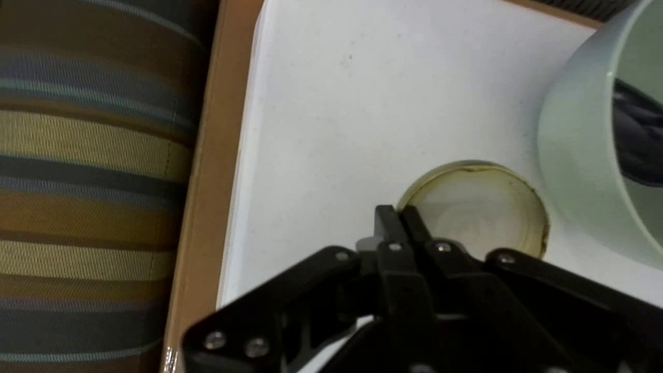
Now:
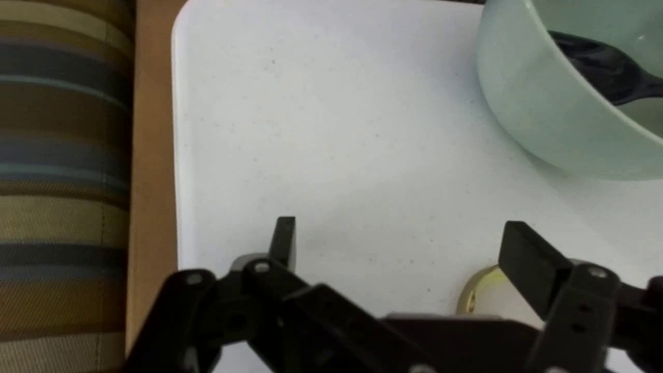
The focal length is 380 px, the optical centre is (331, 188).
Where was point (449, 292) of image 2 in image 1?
hidden
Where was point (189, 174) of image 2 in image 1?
[253, 156]
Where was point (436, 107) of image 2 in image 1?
[489, 134]
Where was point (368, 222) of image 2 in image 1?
hidden
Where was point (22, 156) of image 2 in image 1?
[109, 87]
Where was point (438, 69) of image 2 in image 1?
[506, 93]
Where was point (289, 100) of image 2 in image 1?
[356, 100]
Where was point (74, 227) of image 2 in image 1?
[145, 160]
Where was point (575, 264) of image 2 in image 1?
on the gripper
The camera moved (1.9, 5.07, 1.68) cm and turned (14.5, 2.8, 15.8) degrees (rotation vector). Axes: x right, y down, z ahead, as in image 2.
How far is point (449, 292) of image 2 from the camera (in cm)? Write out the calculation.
Same point in image 1: hidden, so can't triangulate
Depth ~ 18.7 cm
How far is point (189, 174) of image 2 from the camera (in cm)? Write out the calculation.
Same point in image 1: (253, 156)
Lens distortion: small
With the camera's turn undone = (253, 156) rotated by (-14.5, -2.8, -15.8) degrees = (239, 278)
Parallax in y = 278 - 174 = 104 px
Pixels from centre = 278 - 188 = 90 px
Depth = (focal length * move down - pixels from centre * move ahead) / parallax = (380 * 5.07 - 90 * 1.68) / 104 = (1926.6 - 151.2) / 104 = 1775.4 / 104 = 17.1 cm
